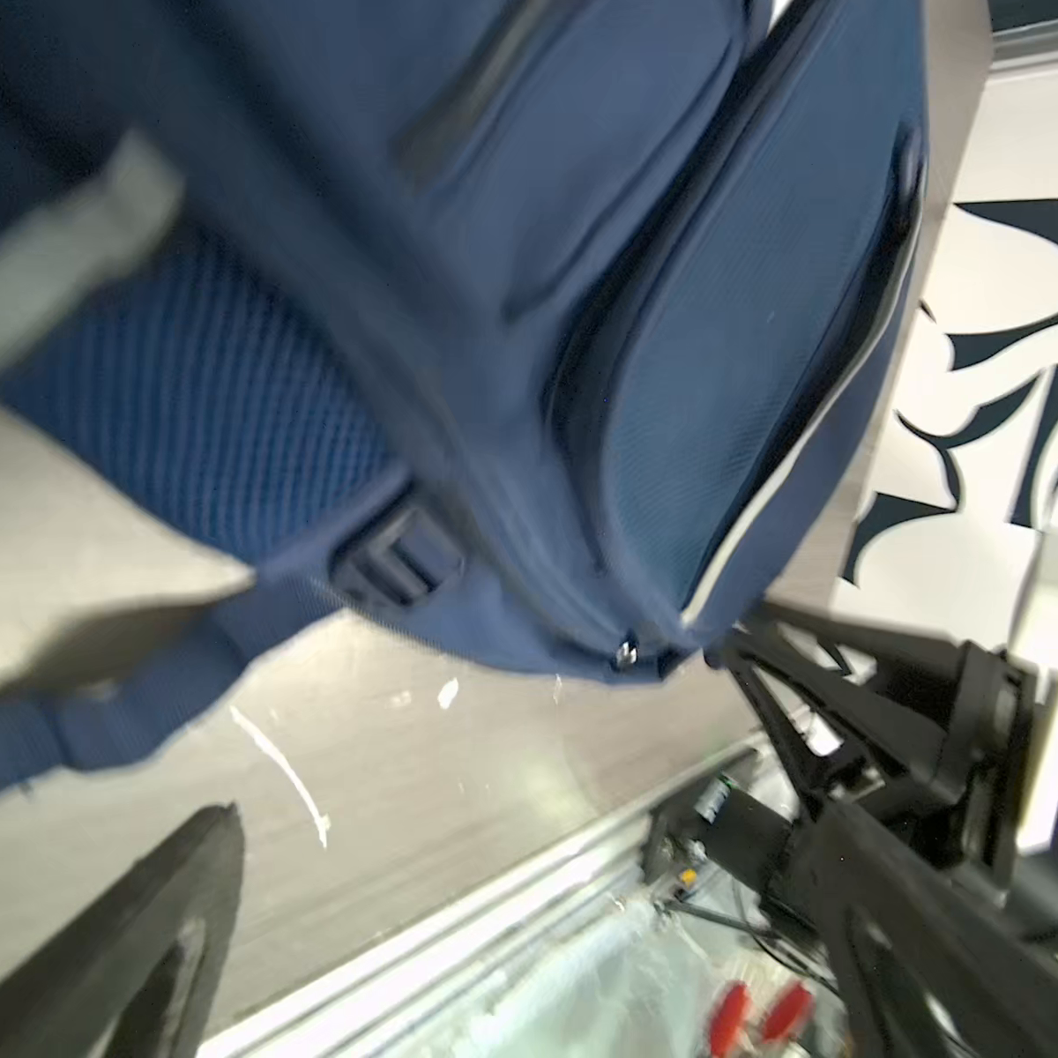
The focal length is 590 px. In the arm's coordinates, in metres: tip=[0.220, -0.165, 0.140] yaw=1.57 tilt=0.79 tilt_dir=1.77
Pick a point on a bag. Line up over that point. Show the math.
Bag: pixel (572, 487)
Going straight down, the gripper lands at: (212, 583)
Offset right in the picture ≈ 0.065 m
Offset up in the picture ≈ 0.033 m
Picture right, in the arm's axes = (cos(yaw), sin(yaw)) = (cos(1.57), sin(1.57)) = (0.001, 1.000)
Picture up, in the arm's axes = (-sin(yaw), cos(yaw)) = (-1.000, 0.001)
Move = offset right * picture right + offset up * picture up = 0.065 * (0.001, 1.000) + 0.033 * (-1.000, 0.001) = (-0.033, 0.065) m
Target = tip + move = (0.220, -0.165) + (-0.033, 0.065) = (0.187, -0.100) m
Length of the move = sqrt((-0.033)^2 + 0.065^2) = 0.073 m
Lined up already (within 0.02 m)? 0.073 >= 0.02, so no
